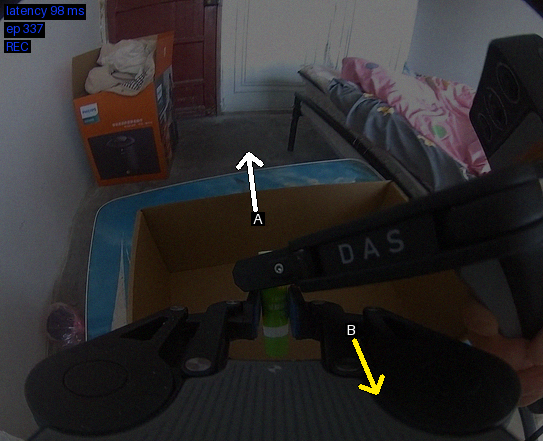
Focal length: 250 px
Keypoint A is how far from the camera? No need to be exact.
142 centimeters
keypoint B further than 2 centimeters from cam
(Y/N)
Y
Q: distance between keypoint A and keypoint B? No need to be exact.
147 centimeters
